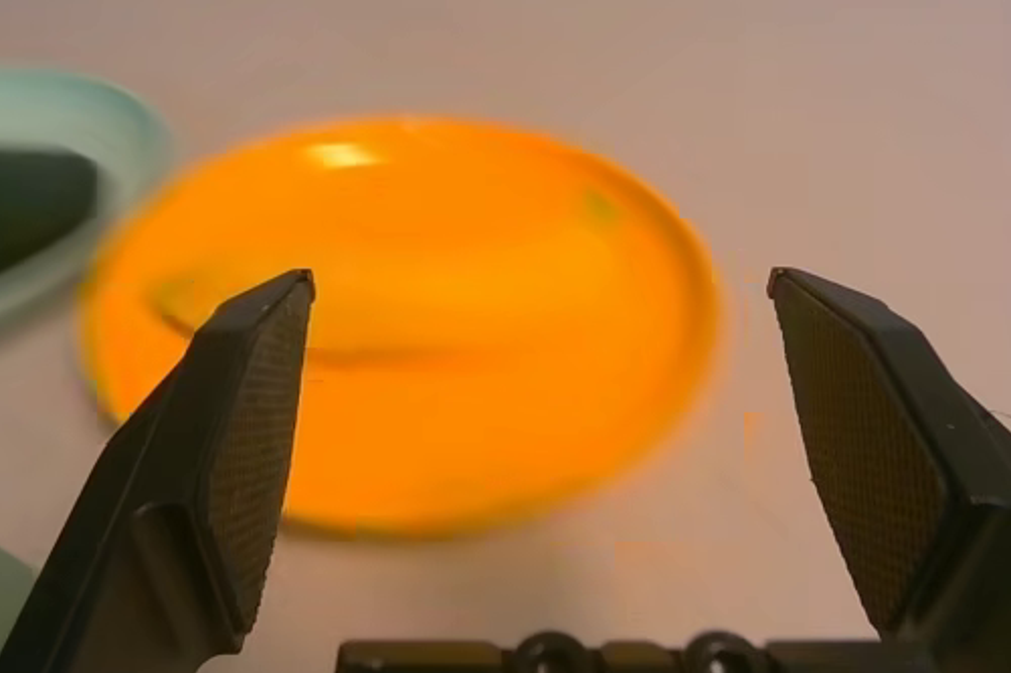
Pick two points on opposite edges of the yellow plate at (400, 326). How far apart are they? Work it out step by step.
Real size ≈ 19.0 cm
Edge pixels: (83, 326), (716, 326)
Size in pixels = 716 − 83 = 633 px
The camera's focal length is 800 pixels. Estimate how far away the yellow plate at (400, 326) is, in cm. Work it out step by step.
Depth = focal length × real size ÷ size in pixels = 800 × 19.0 ÷ 633 = 24.0 cm
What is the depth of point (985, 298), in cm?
27.5
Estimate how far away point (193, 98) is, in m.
0.375
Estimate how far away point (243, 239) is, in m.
0.282
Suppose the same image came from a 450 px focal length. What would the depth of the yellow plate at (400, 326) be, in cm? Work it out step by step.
Depth = focal length × real size ÷ size in pixels = 450 × 19.0 ÷ 633 = 13.5 cm
